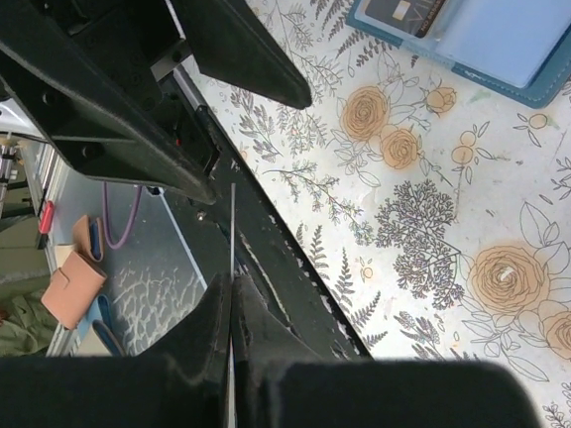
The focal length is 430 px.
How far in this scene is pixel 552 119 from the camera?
24.4 centimetres

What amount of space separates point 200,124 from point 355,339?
0.280 metres

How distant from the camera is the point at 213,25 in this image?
0.182 m

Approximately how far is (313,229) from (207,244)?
144mm

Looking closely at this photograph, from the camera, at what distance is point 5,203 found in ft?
4.297

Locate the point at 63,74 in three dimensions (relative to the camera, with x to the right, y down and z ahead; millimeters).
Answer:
(-77, -49, 142)

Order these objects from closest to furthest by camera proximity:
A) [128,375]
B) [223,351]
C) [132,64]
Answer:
[128,375]
[223,351]
[132,64]

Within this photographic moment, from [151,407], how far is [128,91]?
7.69 inches

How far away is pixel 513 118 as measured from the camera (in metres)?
0.256

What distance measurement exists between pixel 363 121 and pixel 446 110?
0.201 ft

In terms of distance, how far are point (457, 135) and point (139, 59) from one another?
0.193 m

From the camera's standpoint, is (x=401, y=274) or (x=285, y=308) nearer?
(x=401, y=274)

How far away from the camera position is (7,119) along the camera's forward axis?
376 millimetres

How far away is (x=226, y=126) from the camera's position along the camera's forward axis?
1.451ft

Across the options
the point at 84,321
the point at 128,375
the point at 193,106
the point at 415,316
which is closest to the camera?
the point at 128,375

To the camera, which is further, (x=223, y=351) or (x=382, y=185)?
(x=382, y=185)

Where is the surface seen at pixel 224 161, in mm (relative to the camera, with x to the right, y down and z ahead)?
(-64, -54, 440)

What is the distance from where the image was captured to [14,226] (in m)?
2.105

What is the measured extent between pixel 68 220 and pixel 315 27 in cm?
62.5

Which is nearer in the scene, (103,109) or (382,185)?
(103,109)

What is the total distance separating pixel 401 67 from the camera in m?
0.305

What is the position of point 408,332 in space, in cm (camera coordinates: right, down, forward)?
(8.2, 8.0, 29.7)

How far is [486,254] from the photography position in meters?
0.265
